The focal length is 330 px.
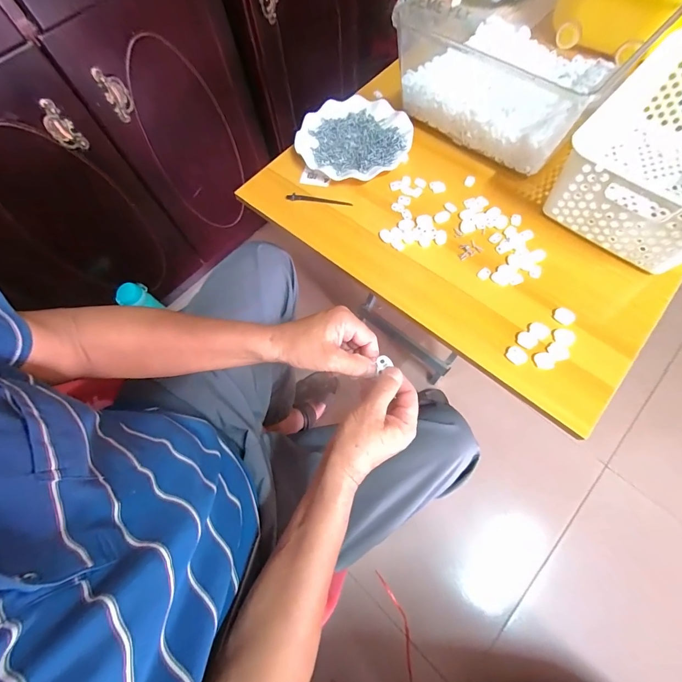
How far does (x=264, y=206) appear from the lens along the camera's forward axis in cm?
53.0

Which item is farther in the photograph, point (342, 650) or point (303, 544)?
point (342, 650)

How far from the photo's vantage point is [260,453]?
17.65 inches

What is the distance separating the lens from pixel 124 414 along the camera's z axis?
0.374 metres

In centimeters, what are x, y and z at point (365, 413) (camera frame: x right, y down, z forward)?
(2.5, 7.3, 33.4)

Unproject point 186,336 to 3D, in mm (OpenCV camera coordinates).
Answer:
(-167, -4, 362)

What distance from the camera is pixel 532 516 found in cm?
80.1

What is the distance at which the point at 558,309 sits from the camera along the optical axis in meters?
0.432

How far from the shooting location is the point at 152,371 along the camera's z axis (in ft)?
1.255

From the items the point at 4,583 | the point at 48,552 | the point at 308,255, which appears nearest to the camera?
the point at 4,583

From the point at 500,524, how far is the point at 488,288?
0.660m

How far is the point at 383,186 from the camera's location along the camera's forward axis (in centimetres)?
53.4

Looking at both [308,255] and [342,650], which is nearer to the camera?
[342,650]

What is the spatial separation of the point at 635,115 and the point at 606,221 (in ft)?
0.926

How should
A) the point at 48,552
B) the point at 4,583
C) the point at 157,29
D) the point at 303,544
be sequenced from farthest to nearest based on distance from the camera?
1. the point at 157,29
2. the point at 303,544
3. the point at 48,552
4. the point at 4,583

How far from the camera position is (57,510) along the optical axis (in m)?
0.212

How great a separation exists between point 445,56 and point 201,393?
0.674 metres

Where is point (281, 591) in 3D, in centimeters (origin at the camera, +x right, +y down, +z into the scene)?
(-5.3, 22.3, 29.8)

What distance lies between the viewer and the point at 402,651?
706 millimetres

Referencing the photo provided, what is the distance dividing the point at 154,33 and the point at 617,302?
86.5 cm

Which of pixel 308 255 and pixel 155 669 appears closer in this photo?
pixel 155 669

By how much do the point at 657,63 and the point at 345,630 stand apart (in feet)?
3.790

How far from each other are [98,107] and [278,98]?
0.400 m
